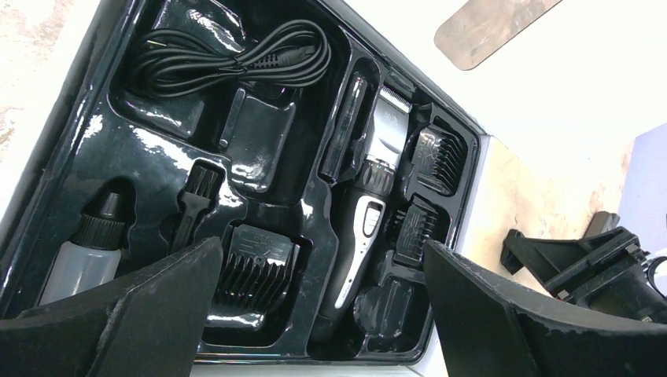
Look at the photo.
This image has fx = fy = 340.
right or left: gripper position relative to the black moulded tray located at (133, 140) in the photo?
Right.
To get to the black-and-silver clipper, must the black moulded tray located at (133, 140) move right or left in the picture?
Right.
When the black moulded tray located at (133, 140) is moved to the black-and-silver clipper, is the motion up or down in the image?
Down.
